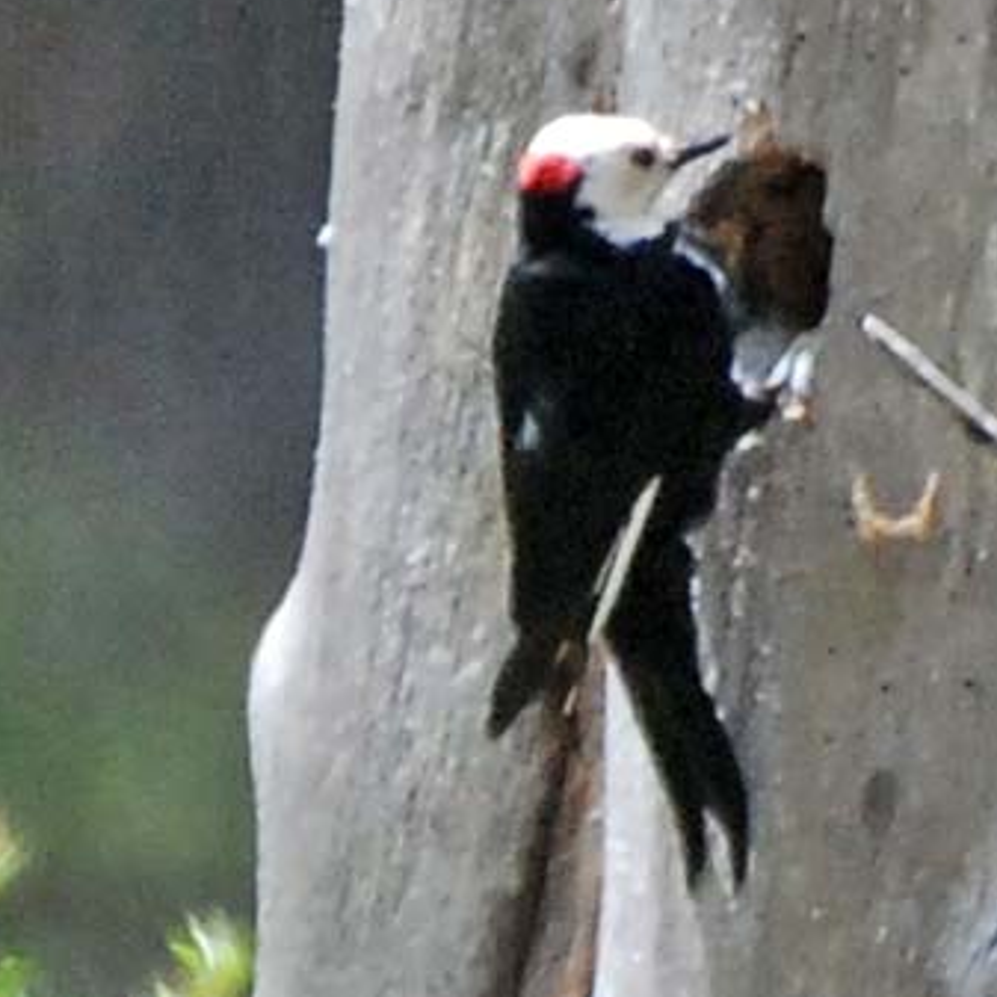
Distance of the woodpecker @ (613,436) from the lens? Around 1.19 meters.
Checking: how far is the spot at (782,31) from my camera right now? Around 1.20 meters.
Checking: how far is the spot at (427,96) from my camera right now? Around 1.35 meters.
does the spot at (584,681) exceed 1 meter in distance from the camera Yep.
Estimate, in the real 3D scene, the distance from the woodpecker @ (613,436) to the spot at (427,96). Around 0.20 meters.
What's the depth to the spot at (823,300)? Around 1.21 meters.
